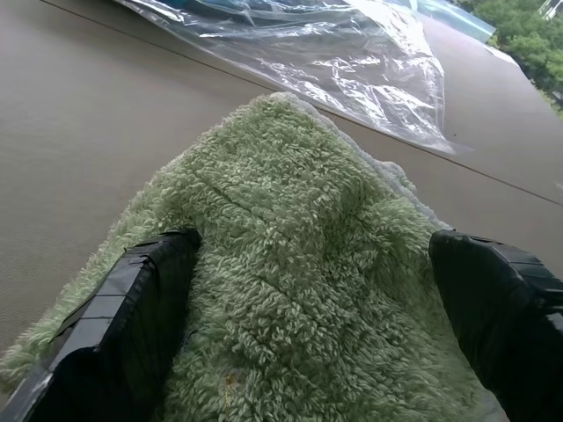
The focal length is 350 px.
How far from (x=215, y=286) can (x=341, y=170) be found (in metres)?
0.05

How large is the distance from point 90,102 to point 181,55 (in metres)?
0.07

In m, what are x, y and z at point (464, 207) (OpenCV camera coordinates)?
(0.105, -0.004, 0.194)

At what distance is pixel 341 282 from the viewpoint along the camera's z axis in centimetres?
9.6

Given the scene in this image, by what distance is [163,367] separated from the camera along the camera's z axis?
74 mm

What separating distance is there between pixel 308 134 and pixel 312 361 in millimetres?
74

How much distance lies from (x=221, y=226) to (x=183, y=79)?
0.407 ft

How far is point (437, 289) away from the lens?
0.09 metres

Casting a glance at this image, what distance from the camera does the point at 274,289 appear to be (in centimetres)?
8.5

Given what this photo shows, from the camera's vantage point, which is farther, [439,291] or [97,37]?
[97,37]

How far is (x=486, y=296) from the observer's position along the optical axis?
0.07m

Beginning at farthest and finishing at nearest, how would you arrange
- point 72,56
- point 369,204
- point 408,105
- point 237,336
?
point 408,105
point 72,56
point 369,204
point 237,336

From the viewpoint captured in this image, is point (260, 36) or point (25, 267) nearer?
point (25, 267)

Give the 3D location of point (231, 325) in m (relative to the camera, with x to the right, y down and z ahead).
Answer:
(-0.010, 0.025, 0.080)

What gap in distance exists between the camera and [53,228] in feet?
0.37

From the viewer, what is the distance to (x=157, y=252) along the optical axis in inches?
3.04

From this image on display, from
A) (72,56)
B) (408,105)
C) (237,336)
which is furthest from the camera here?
(408,105)

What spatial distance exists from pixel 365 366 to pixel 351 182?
0.177 ft

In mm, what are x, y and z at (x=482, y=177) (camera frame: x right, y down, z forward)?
(133, -24, 224)

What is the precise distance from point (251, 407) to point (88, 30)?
8.34 inches

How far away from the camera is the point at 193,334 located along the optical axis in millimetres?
81

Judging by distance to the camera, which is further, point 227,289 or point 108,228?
point 108,228

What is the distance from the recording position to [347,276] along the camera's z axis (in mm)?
97
